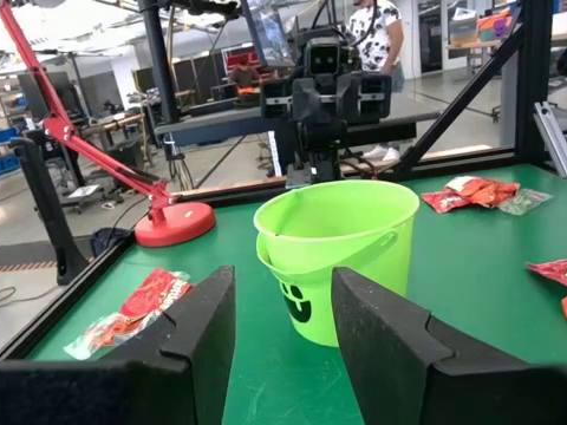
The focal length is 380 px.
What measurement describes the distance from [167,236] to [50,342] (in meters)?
0.247

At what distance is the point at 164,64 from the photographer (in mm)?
1107

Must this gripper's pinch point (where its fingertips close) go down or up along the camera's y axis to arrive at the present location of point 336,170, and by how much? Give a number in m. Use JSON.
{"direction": "up", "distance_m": 0.101}

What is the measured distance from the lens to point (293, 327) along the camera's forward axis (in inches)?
14.98

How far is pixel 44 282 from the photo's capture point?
8.542 ft

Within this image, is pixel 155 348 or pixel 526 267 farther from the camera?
pixel 526 267

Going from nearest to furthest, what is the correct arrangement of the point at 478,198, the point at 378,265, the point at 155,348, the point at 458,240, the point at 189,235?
the point at 155,348 < the point at 378,265 < the point at 458,240 < the point at 478,198 < the point at 189,235

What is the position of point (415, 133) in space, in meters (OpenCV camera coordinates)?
(0.351, -0.211, 1.065)

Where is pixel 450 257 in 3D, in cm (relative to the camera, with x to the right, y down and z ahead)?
(19.3, 5.3, 46.1)

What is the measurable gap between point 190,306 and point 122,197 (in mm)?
4583

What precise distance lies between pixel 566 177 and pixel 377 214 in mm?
416

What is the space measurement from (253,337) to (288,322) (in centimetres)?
3.9

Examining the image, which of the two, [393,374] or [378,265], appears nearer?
[393,374]

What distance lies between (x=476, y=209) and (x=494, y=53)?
0.292m

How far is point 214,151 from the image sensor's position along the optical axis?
5.362 metres

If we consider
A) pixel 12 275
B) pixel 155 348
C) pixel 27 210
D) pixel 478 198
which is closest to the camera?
pixel 155 348

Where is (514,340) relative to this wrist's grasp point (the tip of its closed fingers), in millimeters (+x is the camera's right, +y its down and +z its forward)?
(186, 84, 214)

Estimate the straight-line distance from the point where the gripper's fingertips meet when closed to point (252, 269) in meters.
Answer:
0.403

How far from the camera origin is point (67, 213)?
4084 millimetres

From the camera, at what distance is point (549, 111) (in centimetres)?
67.8

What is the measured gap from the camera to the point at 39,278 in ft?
8.784

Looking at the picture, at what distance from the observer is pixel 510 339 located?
0.326 m

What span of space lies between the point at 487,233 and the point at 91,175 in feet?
16.589

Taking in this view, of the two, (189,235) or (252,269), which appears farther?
(189,235)

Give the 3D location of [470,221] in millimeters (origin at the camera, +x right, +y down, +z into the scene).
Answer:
(253, 12, 541)

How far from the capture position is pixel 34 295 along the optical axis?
2.424 metres

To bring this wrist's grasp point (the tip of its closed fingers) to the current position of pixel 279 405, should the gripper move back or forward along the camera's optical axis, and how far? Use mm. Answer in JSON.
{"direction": "forward", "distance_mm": 185}
